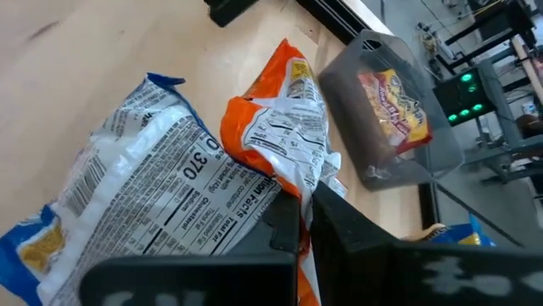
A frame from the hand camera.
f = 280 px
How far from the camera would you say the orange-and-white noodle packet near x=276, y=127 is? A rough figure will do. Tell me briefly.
Estimated at 111 mm.
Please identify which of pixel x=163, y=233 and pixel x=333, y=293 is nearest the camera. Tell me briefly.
Pixel x=333, y=293 is nearer the lens.
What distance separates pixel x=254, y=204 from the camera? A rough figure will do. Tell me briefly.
Around 104 mm.
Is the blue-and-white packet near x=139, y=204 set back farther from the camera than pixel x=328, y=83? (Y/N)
N
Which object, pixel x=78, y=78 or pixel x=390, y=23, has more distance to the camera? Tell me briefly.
The more distant is pixel x=390, y=23.
